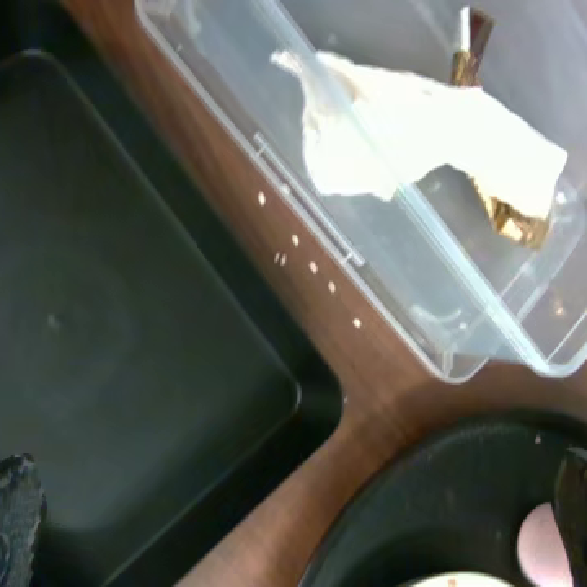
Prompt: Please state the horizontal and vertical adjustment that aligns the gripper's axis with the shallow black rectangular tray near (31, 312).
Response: 14.0 cm to the left, 5.6 cm down

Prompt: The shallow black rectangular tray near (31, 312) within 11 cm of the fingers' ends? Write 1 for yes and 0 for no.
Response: 0

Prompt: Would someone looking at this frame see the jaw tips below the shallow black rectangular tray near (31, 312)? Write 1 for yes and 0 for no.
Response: 1

